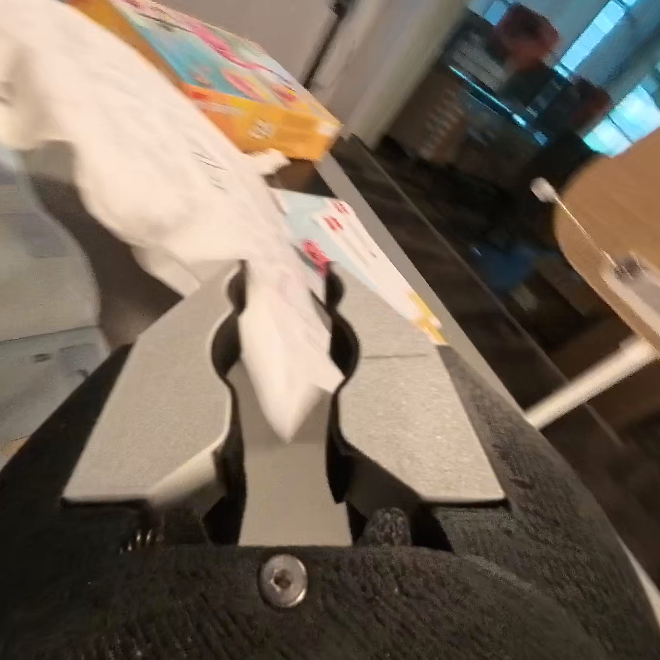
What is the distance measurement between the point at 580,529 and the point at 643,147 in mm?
264

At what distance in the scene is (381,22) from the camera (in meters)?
2.965

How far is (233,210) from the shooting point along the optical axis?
0.606ft

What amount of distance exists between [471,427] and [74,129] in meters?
0.165

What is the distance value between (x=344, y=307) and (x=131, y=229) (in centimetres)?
9.7

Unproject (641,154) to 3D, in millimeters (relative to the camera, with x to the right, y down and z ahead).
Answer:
(173, -102, 244)

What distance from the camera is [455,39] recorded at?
10.424ft

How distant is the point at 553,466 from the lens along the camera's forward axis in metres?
0.074

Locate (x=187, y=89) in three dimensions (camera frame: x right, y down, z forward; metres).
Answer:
(-0.126, -0.212, 0.322)

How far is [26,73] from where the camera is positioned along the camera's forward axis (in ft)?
0.446

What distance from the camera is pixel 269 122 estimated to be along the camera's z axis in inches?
16.85

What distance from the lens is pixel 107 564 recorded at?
2.02 inches

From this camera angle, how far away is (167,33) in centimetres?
36.6

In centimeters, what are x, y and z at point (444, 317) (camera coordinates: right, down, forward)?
(12.1, -1.9, 46.7)

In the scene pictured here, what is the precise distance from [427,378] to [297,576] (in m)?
0.048

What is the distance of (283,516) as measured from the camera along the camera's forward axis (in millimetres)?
209

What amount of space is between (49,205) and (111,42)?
0.367ft

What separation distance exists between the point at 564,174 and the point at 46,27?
3.845 meters
